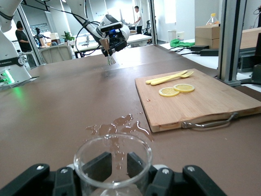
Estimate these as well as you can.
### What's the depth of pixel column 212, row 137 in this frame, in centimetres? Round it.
Roughly 28 cm.

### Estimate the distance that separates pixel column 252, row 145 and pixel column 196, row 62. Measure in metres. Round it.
That's roughly 0.56 m.

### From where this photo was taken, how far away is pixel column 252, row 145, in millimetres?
About 252 mm.

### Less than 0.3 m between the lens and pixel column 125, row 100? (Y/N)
N

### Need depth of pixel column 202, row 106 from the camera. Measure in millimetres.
Looks like 351 mm.

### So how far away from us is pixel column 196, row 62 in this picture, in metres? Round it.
Around 0.75 m.

